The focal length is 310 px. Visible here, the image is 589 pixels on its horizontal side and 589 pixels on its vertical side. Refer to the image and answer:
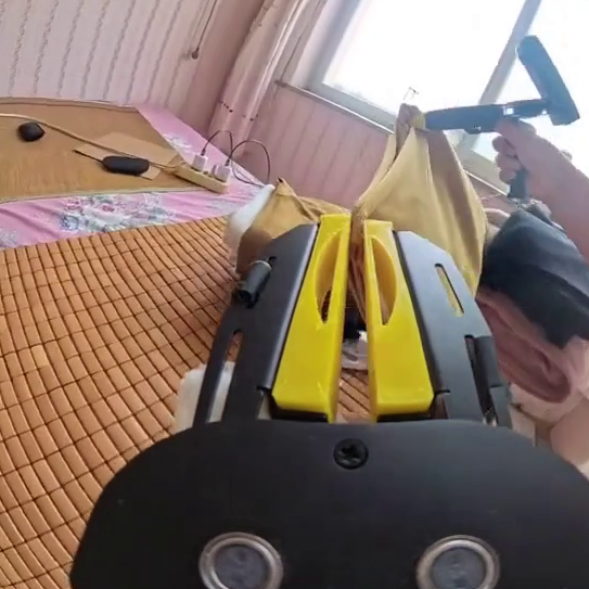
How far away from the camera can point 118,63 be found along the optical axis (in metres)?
1.137

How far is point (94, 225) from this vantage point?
2.339 ft

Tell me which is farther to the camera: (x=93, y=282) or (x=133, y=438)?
(x=93, y=282)

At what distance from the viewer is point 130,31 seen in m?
1.039

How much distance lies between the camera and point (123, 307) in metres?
0.588

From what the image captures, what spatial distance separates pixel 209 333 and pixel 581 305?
2.262 ft

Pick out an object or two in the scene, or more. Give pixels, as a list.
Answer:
- brown shirt (423,183)

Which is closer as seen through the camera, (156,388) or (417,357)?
(417,357)

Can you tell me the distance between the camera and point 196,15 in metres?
1.164

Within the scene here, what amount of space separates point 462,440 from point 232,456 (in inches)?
1.71

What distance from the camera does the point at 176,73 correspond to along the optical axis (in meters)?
1.393

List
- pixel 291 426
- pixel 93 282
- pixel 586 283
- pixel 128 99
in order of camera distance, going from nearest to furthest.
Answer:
1. pixel 291 426
2. pixel 586 283
3. pixel 93 282
4. pixel 128 99

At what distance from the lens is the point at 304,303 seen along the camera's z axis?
8.7 cm

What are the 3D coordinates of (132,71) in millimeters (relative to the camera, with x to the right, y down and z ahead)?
(-930, -1070, 1221)

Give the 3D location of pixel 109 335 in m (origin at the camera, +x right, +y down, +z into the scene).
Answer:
(-0.345, 0.092, 0.531)

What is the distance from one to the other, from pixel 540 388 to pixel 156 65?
6.718 ft

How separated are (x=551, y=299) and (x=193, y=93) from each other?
201.1 centimetres

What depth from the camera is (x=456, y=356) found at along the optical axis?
0.069 metres
